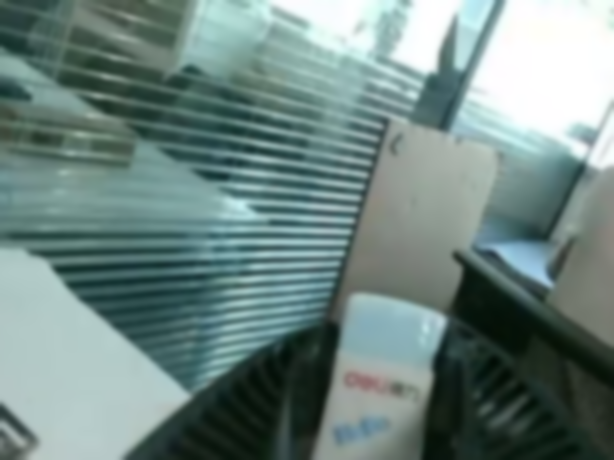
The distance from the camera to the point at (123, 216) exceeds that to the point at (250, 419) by 79.4 cm.
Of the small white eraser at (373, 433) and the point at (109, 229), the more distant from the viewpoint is the point at (109, 229).
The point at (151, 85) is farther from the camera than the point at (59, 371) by 27.7 cm.
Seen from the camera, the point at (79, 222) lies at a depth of 86.0 cm.
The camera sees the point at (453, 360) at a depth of 12.1 cm.
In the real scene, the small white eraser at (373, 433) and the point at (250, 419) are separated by 2.6 cm, point to point.
